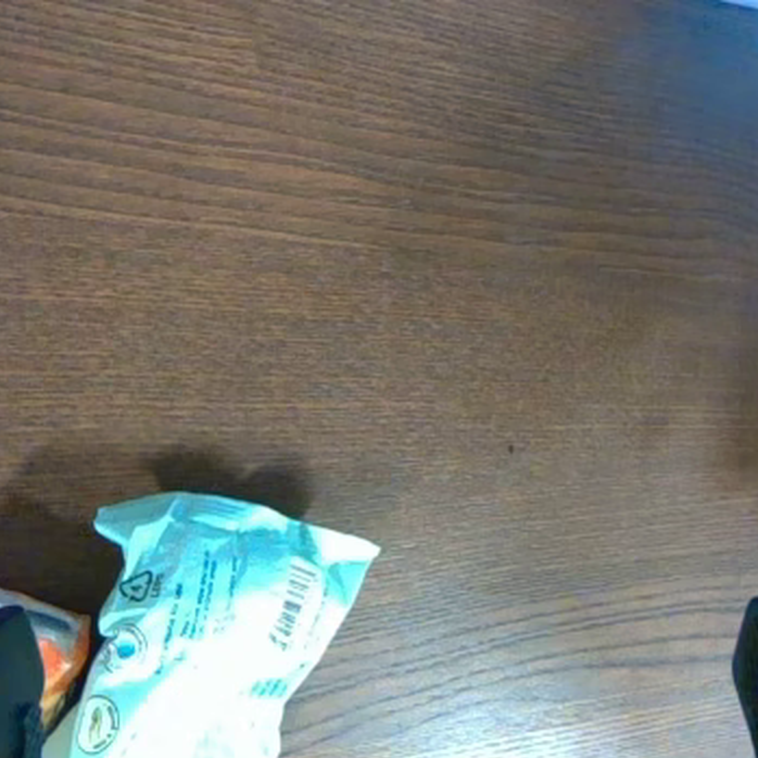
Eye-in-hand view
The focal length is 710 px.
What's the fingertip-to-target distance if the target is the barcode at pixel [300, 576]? It measures 107 millimeters.
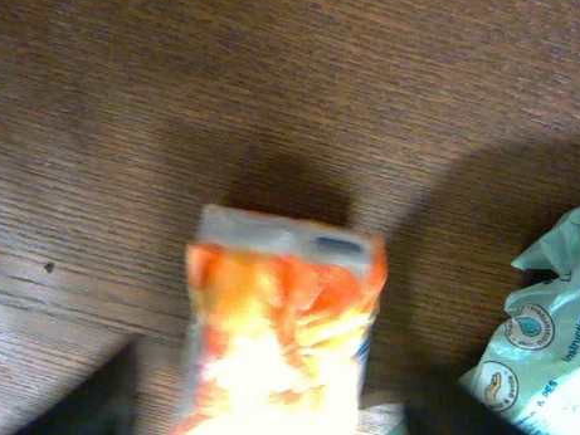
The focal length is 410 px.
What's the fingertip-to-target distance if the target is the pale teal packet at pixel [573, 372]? It measures 73 millimeters.
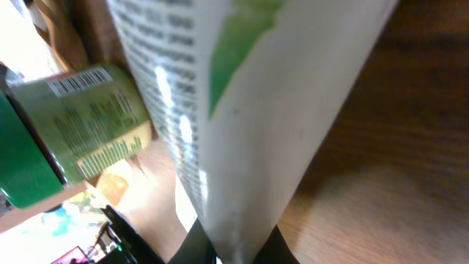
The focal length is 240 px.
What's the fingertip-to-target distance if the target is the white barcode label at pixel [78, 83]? It measures 119 millimeters.
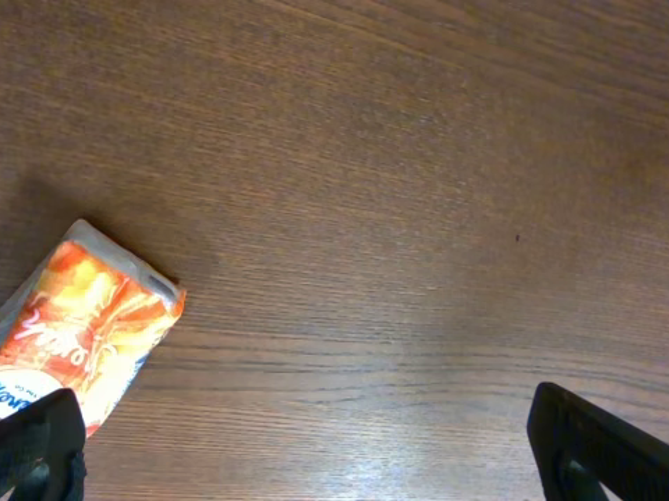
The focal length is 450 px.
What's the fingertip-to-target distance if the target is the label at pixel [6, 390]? It measures 131 millimeters.
